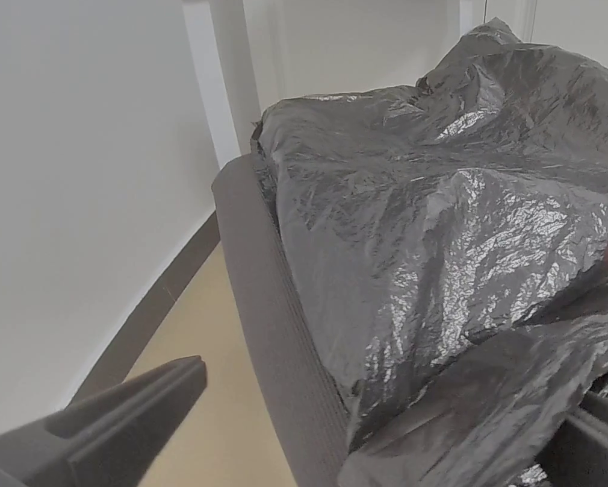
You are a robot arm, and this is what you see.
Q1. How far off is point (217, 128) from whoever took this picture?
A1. Roughly 308 mm.

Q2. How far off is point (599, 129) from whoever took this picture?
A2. Roughly 167 mm.

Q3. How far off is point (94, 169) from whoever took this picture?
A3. Roughly 527 mm.

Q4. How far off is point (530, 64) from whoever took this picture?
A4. Roughly 225 mm.

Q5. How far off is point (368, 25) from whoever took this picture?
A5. Roughly 406 mm.

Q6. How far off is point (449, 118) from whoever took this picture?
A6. Roughly 270 mm.

